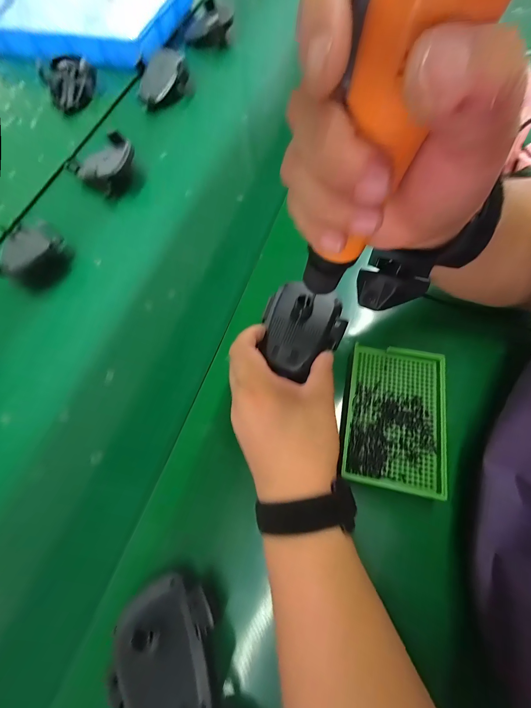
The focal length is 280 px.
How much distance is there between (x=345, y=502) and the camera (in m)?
0.214

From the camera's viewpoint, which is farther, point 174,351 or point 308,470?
point 174,351

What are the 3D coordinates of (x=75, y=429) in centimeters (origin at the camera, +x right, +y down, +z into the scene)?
(-22.5, 8.9, 33.0)

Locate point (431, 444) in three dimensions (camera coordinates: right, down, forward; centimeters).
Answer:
(15.8, 8.7, 26.7)

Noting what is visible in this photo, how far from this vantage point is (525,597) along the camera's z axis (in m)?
0.177

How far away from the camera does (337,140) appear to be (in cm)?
10.9

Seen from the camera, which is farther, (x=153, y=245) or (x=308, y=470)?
(x=153, y=245)

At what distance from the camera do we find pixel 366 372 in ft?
0.984

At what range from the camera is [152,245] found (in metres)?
0.419

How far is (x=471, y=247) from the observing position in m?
0.180

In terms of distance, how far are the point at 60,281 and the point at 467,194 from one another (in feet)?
1.521

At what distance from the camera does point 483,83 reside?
78mm

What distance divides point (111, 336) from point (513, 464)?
45.0cm

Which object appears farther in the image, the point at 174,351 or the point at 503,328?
the point at 174,351

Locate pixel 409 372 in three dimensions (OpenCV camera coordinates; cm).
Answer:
(15.3, 1.9, 29.7)

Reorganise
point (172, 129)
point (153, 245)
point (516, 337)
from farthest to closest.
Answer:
point (172, 129) → point (153, 245) → point (516, 337)

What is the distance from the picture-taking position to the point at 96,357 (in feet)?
1.222

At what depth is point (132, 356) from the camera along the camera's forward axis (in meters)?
0.384

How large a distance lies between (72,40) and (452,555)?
967 millimetres

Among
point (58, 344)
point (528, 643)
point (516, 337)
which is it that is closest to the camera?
point (528, 643)

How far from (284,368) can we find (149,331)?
0.232m

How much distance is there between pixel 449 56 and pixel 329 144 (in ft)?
0.141

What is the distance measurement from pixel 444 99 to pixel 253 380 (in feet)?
0.579
